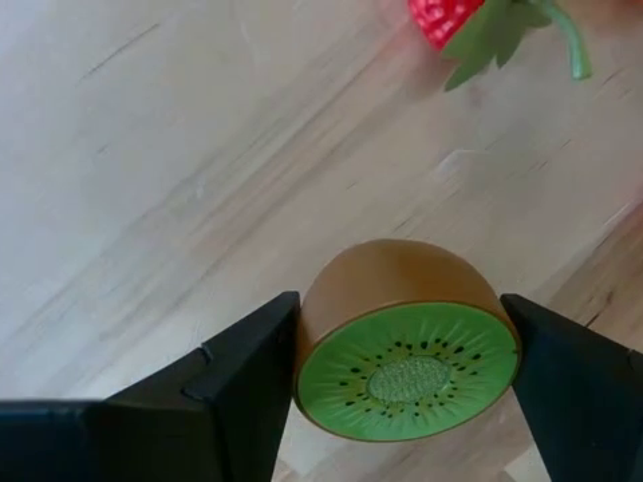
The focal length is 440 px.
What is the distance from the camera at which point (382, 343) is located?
0.275 feet

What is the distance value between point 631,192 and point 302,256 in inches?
3.93

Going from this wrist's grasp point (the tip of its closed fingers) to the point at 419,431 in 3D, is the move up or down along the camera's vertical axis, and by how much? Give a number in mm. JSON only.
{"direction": "down", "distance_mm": 25}

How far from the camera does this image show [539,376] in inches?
3.16

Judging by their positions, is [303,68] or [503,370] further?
[303,68]

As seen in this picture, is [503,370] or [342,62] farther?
[342,62]

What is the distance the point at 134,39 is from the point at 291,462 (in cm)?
12.6

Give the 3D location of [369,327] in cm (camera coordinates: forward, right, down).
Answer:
(8.1, 0.9, 1.6)

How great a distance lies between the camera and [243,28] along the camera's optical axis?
109 mm

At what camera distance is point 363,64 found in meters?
0.111

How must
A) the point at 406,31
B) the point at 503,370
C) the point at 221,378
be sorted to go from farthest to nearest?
the point at 406,31 > the point at 503,370 > the point at 221,378

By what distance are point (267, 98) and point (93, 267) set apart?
0.209 feet

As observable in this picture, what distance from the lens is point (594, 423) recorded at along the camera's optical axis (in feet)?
0.212

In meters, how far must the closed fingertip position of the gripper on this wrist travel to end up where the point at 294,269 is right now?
0.033

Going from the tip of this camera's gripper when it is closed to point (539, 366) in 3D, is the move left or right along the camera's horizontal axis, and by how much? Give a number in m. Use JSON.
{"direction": "right", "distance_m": 0.023}

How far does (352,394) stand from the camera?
92 millimetres

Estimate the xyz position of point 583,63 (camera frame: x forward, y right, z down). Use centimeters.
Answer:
(11.2, 7.1, -4.9)

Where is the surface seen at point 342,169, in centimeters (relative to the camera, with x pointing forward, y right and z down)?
(11.7, 0.6, -1.9)

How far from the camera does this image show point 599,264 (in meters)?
0.126

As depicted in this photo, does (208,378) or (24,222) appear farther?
(24,222)

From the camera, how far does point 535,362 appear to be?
8.2cm

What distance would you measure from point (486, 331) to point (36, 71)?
0.119m

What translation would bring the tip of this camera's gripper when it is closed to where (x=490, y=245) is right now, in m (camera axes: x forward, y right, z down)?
(0.015, 0.030, -0.019)

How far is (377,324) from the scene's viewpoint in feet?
0.266

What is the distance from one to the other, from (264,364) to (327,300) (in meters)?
0.018

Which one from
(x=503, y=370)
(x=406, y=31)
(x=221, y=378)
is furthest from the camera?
(x=406, y=31)

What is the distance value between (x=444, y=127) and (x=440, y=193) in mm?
18
